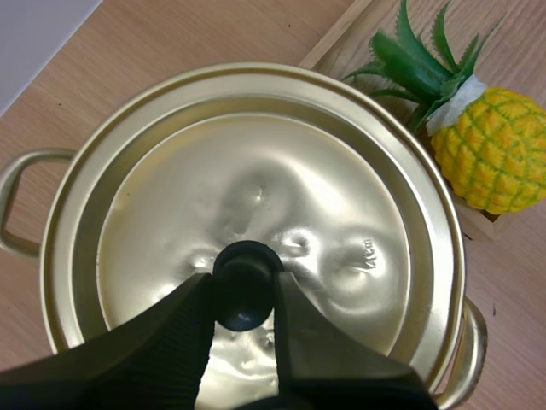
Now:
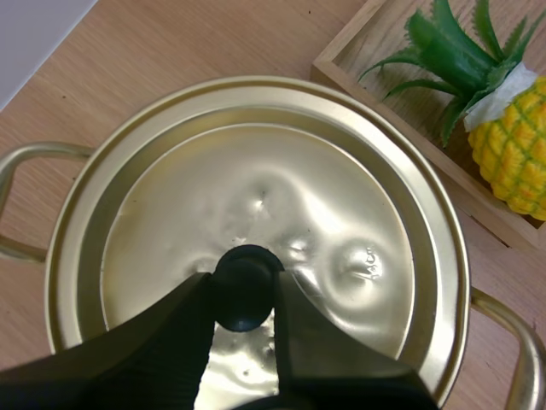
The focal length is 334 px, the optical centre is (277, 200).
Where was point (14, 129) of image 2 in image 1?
[11, 135]
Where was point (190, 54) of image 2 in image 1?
[179, 64]
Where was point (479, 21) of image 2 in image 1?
[436, 39]
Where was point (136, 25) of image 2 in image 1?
[128, 37]
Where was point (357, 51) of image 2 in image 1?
[333, 62]
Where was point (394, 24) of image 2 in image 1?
[366, 37]
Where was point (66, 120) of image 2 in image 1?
[61, 126]
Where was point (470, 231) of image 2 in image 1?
hidden
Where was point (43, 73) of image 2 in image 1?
[39, 82]
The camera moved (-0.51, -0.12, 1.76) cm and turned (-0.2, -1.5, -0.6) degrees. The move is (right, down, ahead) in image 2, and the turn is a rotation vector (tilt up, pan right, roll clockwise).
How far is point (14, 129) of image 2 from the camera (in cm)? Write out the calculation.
Match in image 1: (11, 135)
Lens distortion: small
With the camera's turn undone = (11, 135) rotated by (0.2, 1.5, 0.6) degrees = (26, 132)
Disparity in x = 26 - 14 = 12 px
Pixels from centre = 26 - 277 = -251 px
Depth = (focal length * move right - pixels from centre * move ahead) / disparity = (334 * (-0.51) - (-251) * 1.76) / 12 = (-170.34 - (-441.76)) / 12 = 271.42 / 12 = 22.6 cm
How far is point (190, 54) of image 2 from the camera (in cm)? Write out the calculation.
Match in image 1: (179, 64)
Lens distortion: small
With the camera's turn undone = (179, 64) rotated by (0.2, 1.5, 0.6) degrees = (190, 63)
Disparity in y = 63 - 54 = 9 px, too small to triangulate
Estimated depth: about 21.8 cm
